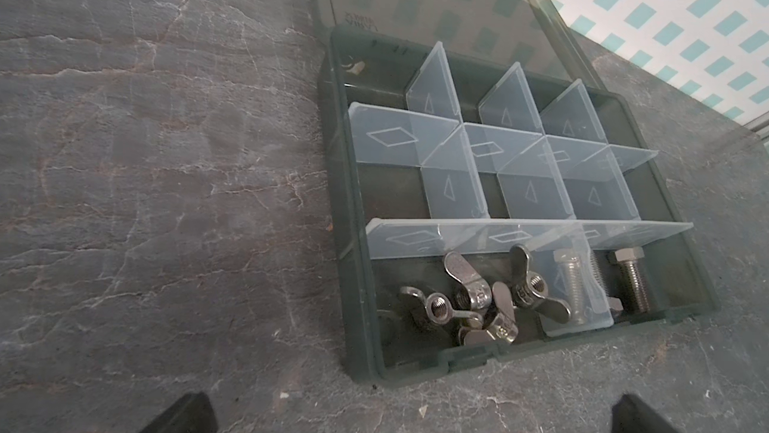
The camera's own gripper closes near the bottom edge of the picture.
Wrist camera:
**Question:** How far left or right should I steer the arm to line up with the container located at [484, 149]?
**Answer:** right 0.060 m

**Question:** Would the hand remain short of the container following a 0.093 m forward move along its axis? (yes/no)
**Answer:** yes

